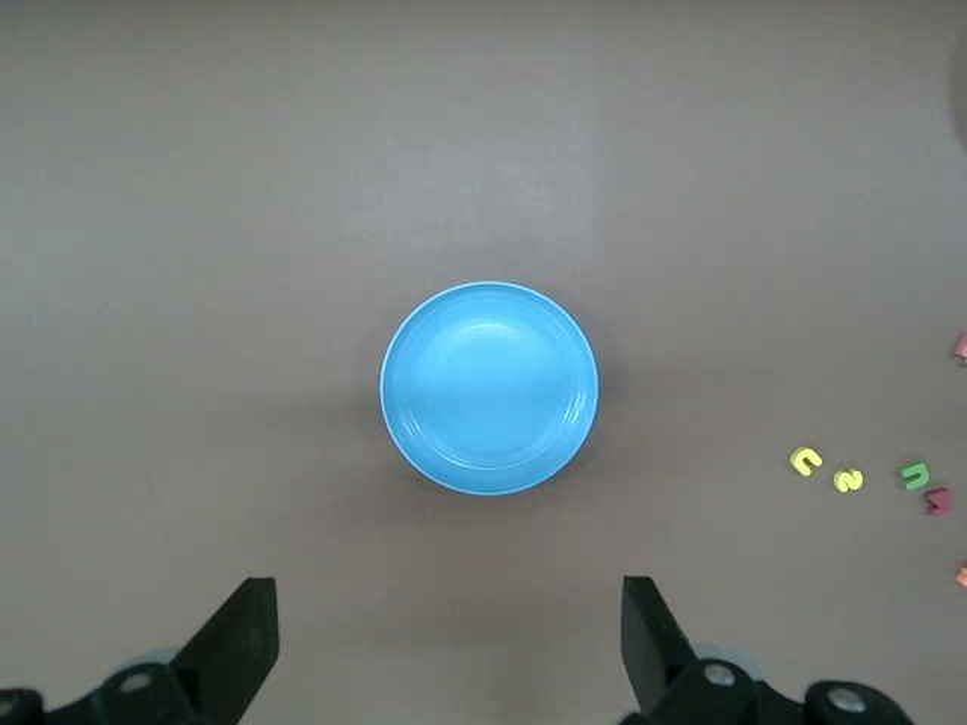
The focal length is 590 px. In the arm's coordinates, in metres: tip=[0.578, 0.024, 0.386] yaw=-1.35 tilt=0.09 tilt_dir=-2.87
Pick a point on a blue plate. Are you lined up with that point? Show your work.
Blue plate: pixel (488, 384)
Spot straight below the gripper: (475, 360)
Offset right in the picture ~ 0.012 m
Offset up in the picture ~ -0.023 m
Picture right, in the arm's axes = (cos(yaw), sin(yaw)) = (cos(-1.35), sin(-1.35)) = (0.219, -0.976)
Picture up, in the arm's axes = (-sin(yaw), cos(yaw)) = (0.976, 0.219)
Move = offset right * picture right + offset up * picture up = 0.012 * (0.219, -0.976) + (-0.023) * (0.976, 0.219) = (-0.020, -0.017) m
Target = tip + move = (0.578, 0.024) + (-0.020, -0.017) = (0.558, 0.007) m
Distance to move = sqrt((-0.020)**2 + (-0.017)**2) = 0.026 m
Lined up (within 0.02 m)? 0.026 >= 0.02, so no
